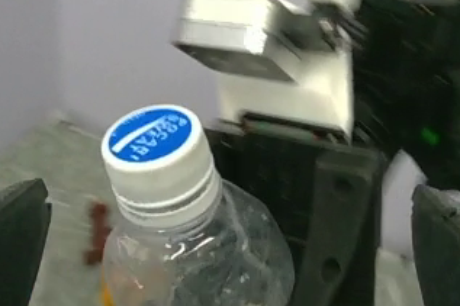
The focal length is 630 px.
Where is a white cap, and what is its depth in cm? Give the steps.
Pixel: (154, 145)
Endpoints: (142, 109), (179, 225)
Size in pixels = sqrt((179 - 142)^2 + (225 - 109)^2) = 122 px
Physical size ≈ 3.6 cm
Distance from the camera = focal length * physical size / size in pixels = 630 * 3.6 / 122 = 18.6 cm
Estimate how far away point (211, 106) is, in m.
0.971
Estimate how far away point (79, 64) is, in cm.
103.6
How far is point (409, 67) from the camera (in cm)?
30.6
